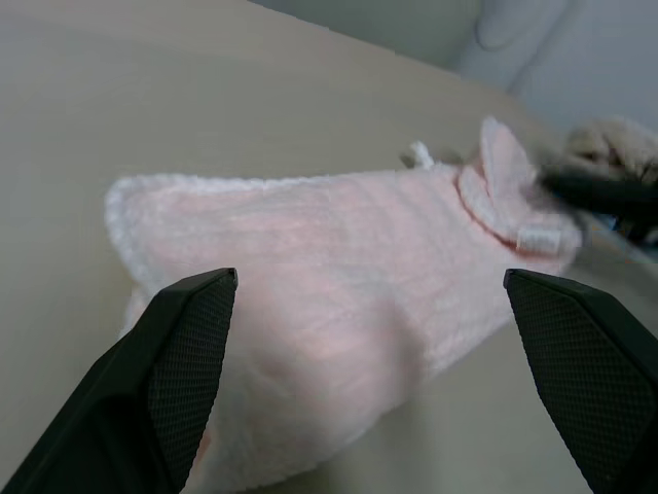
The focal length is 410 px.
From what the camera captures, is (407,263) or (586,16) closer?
(407,263)

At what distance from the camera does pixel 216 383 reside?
0.09 metres

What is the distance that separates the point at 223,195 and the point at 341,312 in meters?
0.07

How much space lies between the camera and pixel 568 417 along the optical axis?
77 millimetres

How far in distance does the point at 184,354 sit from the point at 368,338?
9.1 cm

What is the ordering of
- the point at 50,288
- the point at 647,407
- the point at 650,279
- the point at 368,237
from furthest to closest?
the point at 650,279 > the point at 368,237 > the point at 50,288 > the point at 647,407

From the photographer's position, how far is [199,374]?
7.8 cm

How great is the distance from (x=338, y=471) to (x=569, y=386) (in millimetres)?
76

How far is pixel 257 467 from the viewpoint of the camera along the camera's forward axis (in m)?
0.11

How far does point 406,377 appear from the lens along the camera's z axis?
15.5 cm

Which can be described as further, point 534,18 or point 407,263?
point 534,18

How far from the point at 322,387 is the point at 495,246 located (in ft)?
0.54

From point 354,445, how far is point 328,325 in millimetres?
40

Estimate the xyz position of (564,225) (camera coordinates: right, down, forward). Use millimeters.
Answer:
(169, -16, 288)

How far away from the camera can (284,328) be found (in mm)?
137

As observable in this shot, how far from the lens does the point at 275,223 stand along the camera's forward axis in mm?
171

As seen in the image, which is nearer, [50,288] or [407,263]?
[50,288]

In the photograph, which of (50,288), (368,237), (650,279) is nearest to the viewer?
(50,288)

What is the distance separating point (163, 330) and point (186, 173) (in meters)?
0.14

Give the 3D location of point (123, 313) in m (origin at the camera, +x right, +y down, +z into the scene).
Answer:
(-0.067, 0.021, 0.132)

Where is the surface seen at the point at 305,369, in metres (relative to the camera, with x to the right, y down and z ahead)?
(-0.008, 0.040, 0.134)

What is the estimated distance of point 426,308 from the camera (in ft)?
0.59

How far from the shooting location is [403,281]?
0.603 feet
